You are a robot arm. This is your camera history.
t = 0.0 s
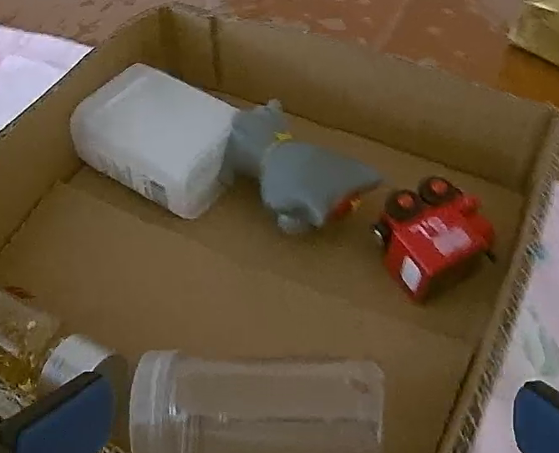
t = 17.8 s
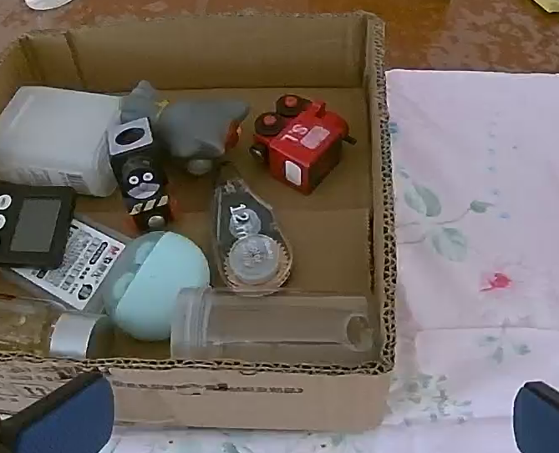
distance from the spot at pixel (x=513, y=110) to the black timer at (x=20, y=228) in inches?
13.3 inches
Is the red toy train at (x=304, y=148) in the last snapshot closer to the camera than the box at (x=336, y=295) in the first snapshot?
no
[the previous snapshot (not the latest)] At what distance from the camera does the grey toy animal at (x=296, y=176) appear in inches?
11.3 inches
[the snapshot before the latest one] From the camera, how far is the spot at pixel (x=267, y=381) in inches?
8.4 inches
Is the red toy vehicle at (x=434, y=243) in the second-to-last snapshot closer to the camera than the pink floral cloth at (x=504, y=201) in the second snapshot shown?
yes
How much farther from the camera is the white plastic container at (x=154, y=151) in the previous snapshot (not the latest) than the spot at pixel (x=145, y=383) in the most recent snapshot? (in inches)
2.2 inches
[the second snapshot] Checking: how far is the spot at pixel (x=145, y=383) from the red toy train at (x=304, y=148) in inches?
6.5 inches
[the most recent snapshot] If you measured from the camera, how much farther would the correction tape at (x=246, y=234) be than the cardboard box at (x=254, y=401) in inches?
2.9 inches
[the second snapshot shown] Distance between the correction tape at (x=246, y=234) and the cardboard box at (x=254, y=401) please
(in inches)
4.0 inches
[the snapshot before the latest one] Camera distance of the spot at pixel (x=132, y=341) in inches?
11.0 inches
